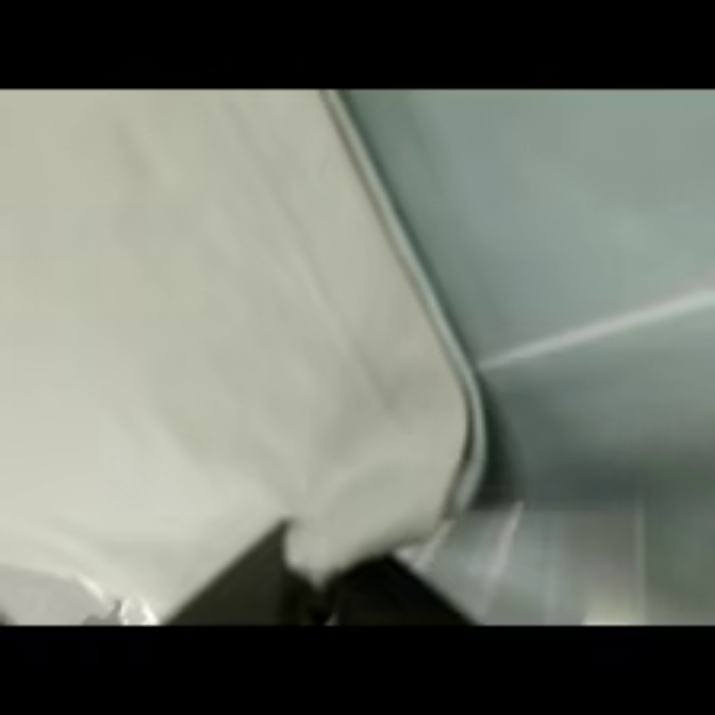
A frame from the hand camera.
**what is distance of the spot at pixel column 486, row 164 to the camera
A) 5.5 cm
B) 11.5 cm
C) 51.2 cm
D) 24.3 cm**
B) 11.5 cm

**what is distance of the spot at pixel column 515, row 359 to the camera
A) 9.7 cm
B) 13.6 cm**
B) 13.6 cm

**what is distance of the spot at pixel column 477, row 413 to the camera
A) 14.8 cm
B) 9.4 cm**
A) 14.8 cm

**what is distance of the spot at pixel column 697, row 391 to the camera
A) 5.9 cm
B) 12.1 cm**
B) 12.1 cm

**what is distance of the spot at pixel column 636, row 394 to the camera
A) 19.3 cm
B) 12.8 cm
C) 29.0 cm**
B) 12.8 cm

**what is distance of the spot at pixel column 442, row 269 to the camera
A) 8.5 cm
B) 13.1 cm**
B) 13.1 cm

